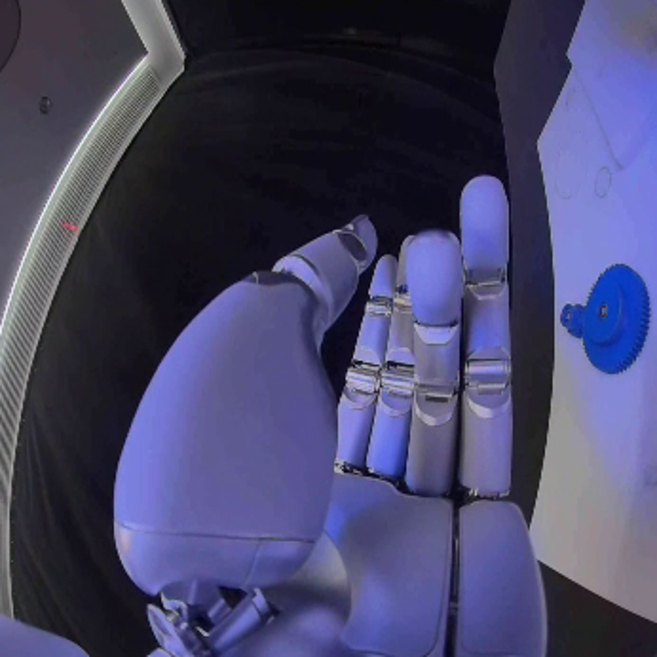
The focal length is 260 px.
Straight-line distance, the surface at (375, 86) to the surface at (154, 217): 86.4 cm.
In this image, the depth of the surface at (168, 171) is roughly 80.4 cm.
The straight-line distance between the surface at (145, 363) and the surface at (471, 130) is 116.7 cm.
